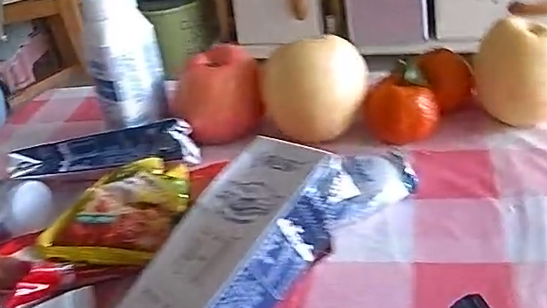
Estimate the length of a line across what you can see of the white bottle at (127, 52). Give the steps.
True span ≈ 5.7 cm
Edge pixels: (85, 61), (158, 47)
Span in pixels = √((158 - 85)² + (61 - 47)²) = 74 px
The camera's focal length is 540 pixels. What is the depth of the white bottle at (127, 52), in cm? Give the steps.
Depth = focal length · true span / span in pixels = 540 · 5.7 / 74 = 41.6 cm
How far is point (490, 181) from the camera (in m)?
0.320
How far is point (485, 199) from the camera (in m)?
0.306
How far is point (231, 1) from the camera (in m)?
1.467
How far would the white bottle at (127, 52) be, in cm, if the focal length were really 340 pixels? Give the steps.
Depth = focal length · true span / span in pixels = 340 · 5.7 / 74 = 26.2 cm
